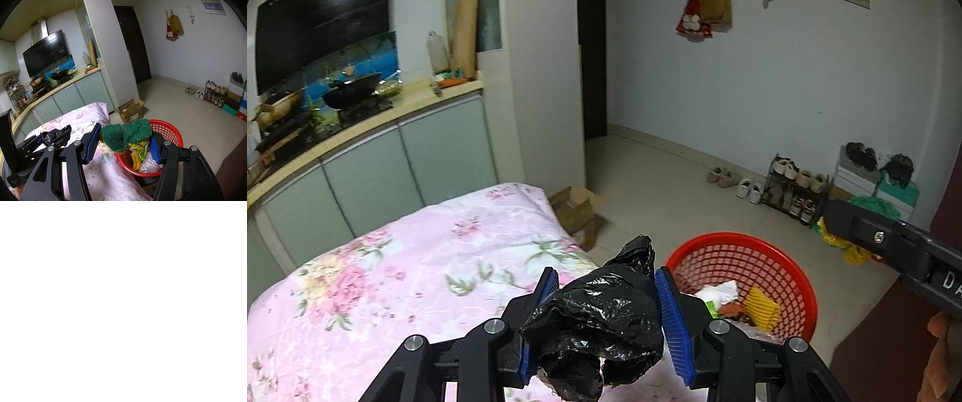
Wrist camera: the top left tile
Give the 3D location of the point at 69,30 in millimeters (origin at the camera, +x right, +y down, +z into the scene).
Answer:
(-947, -1279, 1158)

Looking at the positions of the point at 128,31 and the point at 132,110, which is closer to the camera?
the point at 132,110

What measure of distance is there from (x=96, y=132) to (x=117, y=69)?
102.1cm

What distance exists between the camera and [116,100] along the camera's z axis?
4.039 feet

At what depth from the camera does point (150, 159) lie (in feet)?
0.873

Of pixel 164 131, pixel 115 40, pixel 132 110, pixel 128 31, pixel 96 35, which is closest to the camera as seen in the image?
pixel 164 131

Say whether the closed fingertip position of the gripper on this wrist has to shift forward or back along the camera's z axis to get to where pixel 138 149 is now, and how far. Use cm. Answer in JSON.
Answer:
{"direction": "back", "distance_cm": 4.1}

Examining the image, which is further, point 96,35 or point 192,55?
point 192,55

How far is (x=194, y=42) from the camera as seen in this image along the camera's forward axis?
3.285 ft

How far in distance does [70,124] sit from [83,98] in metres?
0.880

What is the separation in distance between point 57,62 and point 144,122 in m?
1.824

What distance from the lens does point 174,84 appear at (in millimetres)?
1828

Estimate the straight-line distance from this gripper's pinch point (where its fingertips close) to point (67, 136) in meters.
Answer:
0.123

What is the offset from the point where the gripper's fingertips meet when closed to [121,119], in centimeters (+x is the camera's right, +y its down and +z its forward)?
(-1.5, 20.9, 115.7)

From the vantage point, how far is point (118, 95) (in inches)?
46.22

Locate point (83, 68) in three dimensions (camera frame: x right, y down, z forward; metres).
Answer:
(-0.719, -0.601, 1.564)

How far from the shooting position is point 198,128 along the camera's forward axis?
0.831m

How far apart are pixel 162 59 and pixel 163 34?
58.5cm

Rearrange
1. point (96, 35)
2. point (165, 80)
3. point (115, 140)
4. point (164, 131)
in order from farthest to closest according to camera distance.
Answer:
point (165, 80)
point (96, 35)
point (164, 131)
point (115, 140)

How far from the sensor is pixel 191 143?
740 millimetres

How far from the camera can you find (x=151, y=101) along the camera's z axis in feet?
5.155

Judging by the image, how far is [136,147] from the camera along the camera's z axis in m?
0.087

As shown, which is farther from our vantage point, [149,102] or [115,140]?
[149,102]

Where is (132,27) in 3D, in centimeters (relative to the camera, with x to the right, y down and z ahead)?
(22.9, -169.9, 169.7)

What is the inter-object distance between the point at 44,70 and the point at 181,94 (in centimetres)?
249.5

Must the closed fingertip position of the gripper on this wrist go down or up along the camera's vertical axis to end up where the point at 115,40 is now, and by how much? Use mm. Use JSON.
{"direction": "up", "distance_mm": 707}

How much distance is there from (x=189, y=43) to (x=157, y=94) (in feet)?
3.799
